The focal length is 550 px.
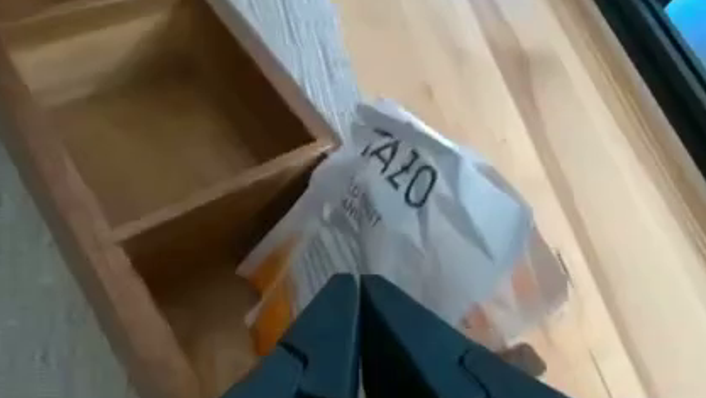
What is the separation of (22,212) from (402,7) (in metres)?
0.21

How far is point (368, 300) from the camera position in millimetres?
92

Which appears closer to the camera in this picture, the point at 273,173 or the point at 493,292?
the point at 493,292

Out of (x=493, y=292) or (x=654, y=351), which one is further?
(x=654, y=351)

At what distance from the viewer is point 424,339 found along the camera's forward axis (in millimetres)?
76

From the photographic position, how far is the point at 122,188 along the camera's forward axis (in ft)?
0.60

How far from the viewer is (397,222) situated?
0.12 meters

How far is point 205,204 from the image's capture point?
0.14 m

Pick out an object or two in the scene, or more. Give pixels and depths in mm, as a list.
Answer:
- crumpled white tea sachet (420, 209): 124 mm

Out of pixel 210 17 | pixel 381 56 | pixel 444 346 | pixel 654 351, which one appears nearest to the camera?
pixel 444 346

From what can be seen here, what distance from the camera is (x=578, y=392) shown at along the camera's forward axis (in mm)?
203

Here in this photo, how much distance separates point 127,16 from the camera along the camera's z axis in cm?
17.1

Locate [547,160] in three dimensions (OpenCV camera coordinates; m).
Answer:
(0.091, -0.018, 0.266)

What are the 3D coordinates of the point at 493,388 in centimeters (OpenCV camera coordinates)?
(1.6, 2.1, 6.3)

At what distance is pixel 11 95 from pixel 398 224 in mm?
110

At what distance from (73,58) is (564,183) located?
0.21 meters

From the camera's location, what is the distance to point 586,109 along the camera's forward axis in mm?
296

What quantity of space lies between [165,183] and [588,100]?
22.5 centimetres
